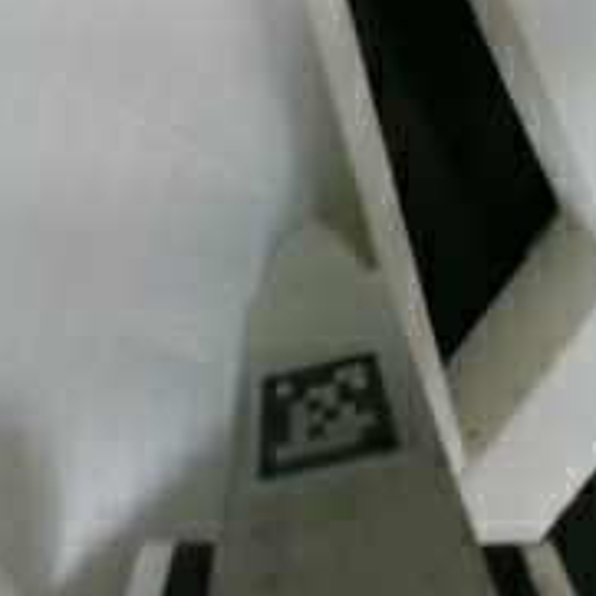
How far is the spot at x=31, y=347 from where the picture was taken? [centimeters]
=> ~12.3 centimeters
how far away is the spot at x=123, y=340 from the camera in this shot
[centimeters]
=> ~12.3 centimeters
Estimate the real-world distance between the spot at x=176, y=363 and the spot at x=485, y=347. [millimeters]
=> ~78 millimeters
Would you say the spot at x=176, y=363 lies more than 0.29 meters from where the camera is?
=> no
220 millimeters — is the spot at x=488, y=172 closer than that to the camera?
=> yes
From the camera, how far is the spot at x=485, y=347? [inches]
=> ~5.2 inches
